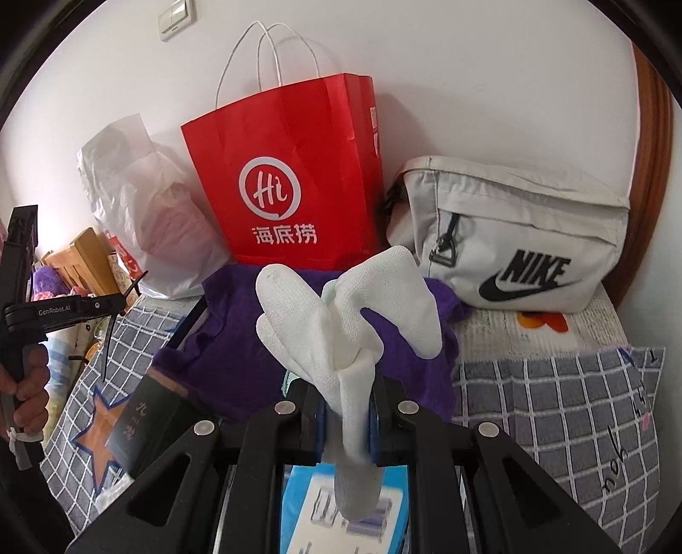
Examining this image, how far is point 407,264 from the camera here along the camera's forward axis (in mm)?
102

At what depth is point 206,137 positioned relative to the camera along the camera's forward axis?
0.826 ft

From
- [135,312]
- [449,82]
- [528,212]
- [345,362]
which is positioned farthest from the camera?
[135,312]

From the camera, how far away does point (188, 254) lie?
1.166 feet

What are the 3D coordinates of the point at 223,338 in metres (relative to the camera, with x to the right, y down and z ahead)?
(-0.168, 0.065, 0.328)

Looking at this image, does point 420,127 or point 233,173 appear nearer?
point 233,173

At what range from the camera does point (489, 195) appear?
235 millimetres

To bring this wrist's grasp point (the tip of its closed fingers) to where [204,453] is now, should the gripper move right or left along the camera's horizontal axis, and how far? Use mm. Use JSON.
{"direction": "left", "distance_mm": 39}

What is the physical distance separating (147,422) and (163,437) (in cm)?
2.3

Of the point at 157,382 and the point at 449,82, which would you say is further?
the point at 449,82

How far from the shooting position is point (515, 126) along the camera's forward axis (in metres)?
0.264

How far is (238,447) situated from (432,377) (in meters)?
0.196

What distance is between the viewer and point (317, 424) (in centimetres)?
7.4

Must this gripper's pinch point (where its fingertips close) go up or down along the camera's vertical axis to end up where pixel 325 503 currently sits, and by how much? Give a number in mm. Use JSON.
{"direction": "down", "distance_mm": 106}

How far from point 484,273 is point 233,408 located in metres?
0.302

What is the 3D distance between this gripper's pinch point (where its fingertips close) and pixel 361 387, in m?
0.046

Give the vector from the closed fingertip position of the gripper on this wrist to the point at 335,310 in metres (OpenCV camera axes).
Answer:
(-0.005, -0.029, -0.033)

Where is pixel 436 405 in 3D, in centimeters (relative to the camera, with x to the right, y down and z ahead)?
(7.6, 9.7, 19.9)

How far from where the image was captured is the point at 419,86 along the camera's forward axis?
0.266m

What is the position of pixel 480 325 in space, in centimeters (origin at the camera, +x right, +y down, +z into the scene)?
(16.4, 4.3, 29.2)

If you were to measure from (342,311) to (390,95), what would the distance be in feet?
1.113

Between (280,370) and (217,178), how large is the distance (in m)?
0.256

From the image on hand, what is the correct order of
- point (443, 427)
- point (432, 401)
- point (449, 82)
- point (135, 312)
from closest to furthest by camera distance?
point (443, 427) < point (432, 401) < point (449, 82) < point (135, 312)

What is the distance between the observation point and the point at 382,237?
34.6 centimetres

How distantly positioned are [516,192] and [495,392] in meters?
0.212

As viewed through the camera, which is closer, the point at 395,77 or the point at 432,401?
the point at 432,401

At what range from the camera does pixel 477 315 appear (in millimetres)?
305
